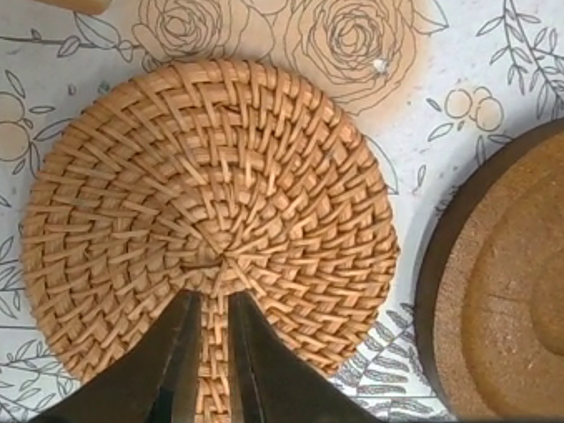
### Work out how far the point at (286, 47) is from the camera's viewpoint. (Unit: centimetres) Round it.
16 centimetres

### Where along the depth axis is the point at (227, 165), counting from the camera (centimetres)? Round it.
16 centimetres

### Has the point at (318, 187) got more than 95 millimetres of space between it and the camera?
yes

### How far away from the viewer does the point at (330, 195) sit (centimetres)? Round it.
17 centimetres

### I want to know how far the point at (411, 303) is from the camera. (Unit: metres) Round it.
0.19 metres

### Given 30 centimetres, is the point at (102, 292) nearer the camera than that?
yes

